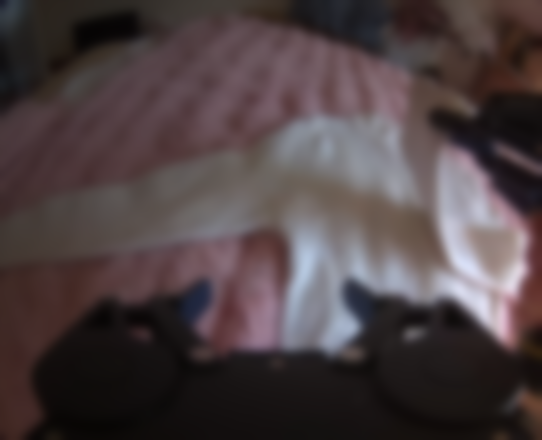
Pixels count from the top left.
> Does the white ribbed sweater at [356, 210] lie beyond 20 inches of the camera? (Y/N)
N.
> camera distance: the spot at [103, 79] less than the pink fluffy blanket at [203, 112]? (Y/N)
N.
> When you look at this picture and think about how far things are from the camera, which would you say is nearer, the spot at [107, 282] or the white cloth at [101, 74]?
spot at [107, 282]
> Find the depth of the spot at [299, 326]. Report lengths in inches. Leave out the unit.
8.5
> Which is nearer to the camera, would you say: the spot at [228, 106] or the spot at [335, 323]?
spot at [335, 323]
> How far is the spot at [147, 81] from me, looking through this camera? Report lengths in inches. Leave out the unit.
13.2
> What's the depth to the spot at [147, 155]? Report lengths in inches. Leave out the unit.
10.8
